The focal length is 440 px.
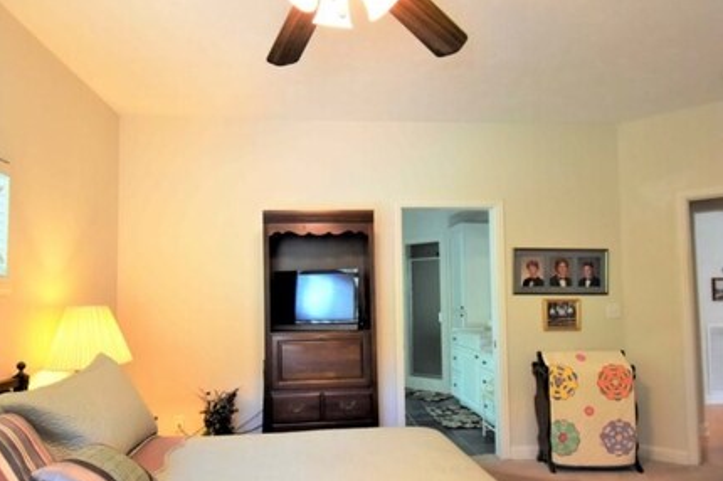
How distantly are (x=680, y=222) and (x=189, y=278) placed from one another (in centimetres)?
382

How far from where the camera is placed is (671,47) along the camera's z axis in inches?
105

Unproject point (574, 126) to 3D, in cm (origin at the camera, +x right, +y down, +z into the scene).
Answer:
(175, -92, 380)

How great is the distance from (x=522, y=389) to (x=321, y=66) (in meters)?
2.83

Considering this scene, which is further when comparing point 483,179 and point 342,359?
point 483,179

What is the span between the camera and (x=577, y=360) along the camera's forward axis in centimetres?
329

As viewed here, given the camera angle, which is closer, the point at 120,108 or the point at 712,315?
the point at 120,108

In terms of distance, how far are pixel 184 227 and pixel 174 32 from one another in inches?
57.2

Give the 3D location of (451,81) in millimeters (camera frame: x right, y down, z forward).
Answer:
(587, -1036, 3023)

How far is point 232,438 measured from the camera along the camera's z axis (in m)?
1.92

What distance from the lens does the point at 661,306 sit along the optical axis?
3.52 meters

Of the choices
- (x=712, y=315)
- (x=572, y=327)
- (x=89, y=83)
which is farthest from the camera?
(x=712, y=315)

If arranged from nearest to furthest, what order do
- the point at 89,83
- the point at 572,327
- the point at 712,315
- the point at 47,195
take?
the point at 47,195, the point at 89,83, the point at 572,327, the point at 712,315

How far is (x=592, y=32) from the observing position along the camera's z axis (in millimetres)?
2503

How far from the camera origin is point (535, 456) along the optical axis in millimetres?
3428

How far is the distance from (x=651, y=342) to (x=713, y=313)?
2637 mm

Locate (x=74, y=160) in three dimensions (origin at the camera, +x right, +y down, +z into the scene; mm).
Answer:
(-1796, -491, 2734)

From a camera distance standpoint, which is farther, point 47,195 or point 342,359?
point 342,359

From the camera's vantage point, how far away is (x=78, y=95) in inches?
110

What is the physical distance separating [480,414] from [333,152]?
3.01m

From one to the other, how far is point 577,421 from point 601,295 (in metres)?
1.07

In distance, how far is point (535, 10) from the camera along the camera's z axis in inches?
91.0

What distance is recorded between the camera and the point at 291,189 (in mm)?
3491
